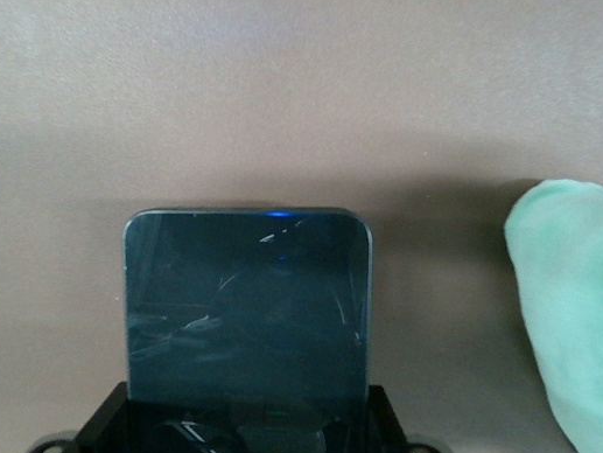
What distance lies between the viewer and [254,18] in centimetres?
15.9

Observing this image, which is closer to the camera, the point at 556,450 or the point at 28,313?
the point at 28,313

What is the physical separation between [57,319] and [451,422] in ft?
0.56

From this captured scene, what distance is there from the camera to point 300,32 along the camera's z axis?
0.16 meters

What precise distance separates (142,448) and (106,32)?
0.14 metres

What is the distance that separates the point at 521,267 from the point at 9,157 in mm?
191

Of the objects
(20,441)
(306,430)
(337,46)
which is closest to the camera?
(306,430)

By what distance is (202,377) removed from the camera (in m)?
0.13

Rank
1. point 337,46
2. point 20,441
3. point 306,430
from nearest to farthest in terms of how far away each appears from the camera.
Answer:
point 306,430 → point 337,46 → point 20,441

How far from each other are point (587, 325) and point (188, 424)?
12.0 cm

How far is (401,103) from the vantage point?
0.552ft

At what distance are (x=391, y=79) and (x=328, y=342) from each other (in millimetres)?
97

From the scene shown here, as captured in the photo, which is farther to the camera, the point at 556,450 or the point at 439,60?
the point at 556,450

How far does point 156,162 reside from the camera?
0.547 feet

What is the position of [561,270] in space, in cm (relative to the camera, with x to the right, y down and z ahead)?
(8.0, 1.3, 14.0)

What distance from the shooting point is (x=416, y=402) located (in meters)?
0.19

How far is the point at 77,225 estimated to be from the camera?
0.17 metres

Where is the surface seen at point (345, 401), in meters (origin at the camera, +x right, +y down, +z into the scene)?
(0.013, 0.053, 0.135)

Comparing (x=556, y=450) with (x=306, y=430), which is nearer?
(x=306, y=430)

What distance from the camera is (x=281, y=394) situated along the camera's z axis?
5.31 inches

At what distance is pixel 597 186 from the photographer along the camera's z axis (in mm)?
170

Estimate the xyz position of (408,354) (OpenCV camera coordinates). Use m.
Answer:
(0.045, 0.053, 0.189)

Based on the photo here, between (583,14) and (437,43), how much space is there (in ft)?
0.17
